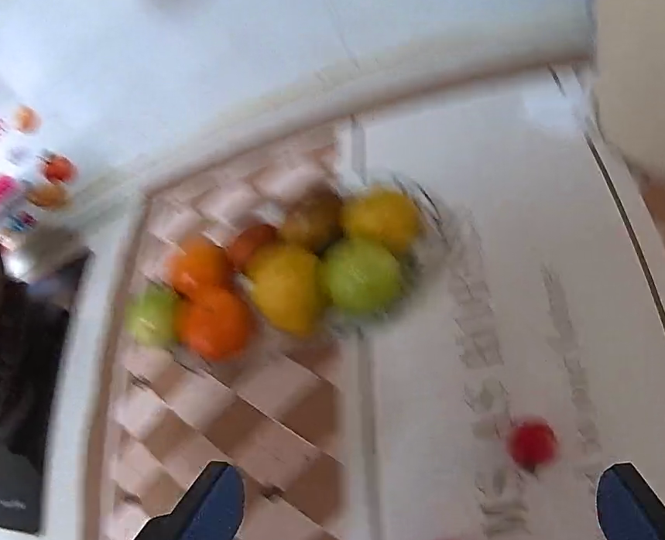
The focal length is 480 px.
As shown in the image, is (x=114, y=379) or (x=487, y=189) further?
(x=114, y=379)

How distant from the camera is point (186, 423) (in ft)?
1.339

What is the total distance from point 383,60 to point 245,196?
21.9cm

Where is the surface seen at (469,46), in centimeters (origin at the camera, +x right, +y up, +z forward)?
(14.1, 25.6, 48.0)

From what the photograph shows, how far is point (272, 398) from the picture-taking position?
382 millimetres

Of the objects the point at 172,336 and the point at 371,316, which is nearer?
the point at 371,316

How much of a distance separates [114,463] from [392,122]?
1.518ft

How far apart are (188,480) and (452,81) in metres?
0.496

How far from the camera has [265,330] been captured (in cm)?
41.0

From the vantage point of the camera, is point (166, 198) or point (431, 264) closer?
point (431, 264)

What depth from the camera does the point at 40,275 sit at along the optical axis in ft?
2.314

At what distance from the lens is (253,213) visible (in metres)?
0.520

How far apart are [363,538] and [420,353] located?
14.2 cm

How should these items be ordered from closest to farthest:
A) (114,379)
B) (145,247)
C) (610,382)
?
1. (610,382)
2. (114,379)
3. (145,247)

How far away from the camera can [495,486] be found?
27.3 cm

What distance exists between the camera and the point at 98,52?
1.561 ft

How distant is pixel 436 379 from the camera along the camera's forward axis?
0.332 m

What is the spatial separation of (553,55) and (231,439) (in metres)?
0.523

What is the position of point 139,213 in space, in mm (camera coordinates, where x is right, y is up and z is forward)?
(-273, 84, 636)

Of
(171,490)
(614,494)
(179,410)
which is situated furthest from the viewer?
(179,410)

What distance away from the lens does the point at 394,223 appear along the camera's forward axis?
13.92 inches

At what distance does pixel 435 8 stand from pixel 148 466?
0.541 metres

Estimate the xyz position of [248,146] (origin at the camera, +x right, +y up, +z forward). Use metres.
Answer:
(-0.111, 0.159, 0.597)
